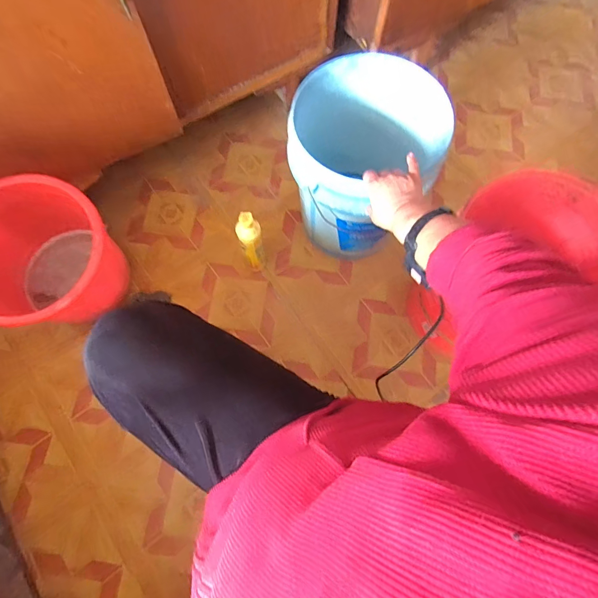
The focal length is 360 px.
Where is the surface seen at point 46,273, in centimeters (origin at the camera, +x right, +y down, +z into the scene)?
(-62.9, -6.5, 89.3)

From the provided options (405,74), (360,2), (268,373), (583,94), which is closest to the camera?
(268,373)

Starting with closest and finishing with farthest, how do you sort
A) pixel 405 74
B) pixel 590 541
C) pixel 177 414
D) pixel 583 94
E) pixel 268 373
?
pixel 590 541, pixel 177 414, pixel 268 373, pixel 405 74, pixel 583 94

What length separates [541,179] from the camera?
677 mm

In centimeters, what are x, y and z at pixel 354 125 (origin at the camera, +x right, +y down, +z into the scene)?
(12.8, -40.2, 83.1)

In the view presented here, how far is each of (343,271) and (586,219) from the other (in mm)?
539

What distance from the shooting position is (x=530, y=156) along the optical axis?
116.8 cm

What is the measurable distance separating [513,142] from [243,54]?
891 millimetres

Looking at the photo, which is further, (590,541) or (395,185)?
(395,185)

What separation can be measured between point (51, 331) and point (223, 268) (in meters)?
0.500

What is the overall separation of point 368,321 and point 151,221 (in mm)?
693

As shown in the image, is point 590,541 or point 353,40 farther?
point 353,40

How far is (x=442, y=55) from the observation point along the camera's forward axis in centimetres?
131.4

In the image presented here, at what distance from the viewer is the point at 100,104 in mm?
732

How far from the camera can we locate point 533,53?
1336 mm

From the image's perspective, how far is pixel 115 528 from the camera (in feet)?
2.638

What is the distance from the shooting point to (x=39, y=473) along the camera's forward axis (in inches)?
32.98

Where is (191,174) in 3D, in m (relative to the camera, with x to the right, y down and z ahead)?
(-0.328, -0.382, 1.099)

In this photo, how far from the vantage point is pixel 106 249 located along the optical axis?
83.9 centimetres

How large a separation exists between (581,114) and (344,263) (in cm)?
98.9

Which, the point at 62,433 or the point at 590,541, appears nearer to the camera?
the point at 590,541

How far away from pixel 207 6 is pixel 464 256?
0.761 meters

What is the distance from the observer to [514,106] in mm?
1219
